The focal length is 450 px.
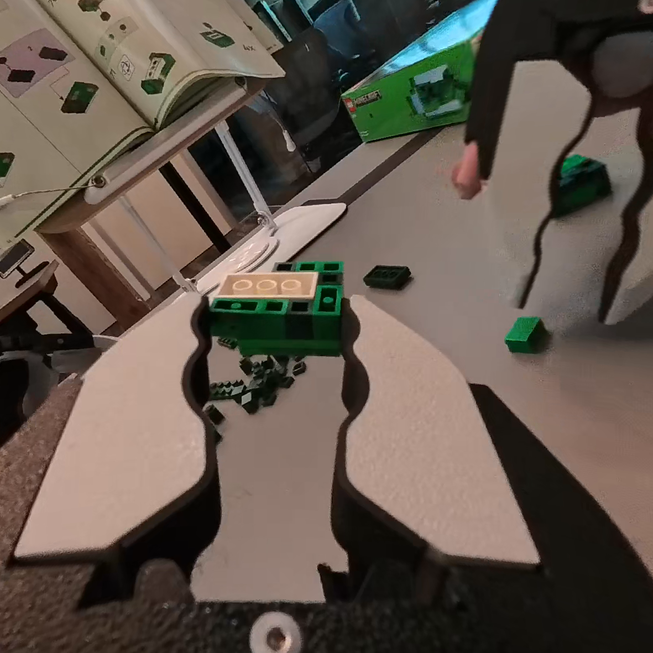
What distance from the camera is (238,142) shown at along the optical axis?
155.62 inches

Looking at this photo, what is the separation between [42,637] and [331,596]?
5.36 inches

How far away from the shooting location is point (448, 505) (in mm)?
72

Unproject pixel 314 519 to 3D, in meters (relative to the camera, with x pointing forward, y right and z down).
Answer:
(0.193, -0.007, 0.084)

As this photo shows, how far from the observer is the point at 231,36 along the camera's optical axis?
1.494ft

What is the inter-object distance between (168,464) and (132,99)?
1.444ft

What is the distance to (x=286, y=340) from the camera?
137 mm

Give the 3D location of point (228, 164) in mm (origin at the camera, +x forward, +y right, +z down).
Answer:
(3903, -913, -1446)

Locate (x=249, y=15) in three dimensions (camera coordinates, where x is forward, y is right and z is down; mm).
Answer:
(494, -91, -348)

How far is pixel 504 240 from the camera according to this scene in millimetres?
189

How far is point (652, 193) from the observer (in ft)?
0.55

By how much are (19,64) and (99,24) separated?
3.14 inches

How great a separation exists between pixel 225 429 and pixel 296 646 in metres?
0.24

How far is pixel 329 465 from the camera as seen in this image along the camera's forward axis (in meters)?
0.21

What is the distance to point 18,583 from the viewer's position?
0.05 meters

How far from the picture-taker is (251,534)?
20.3 cm
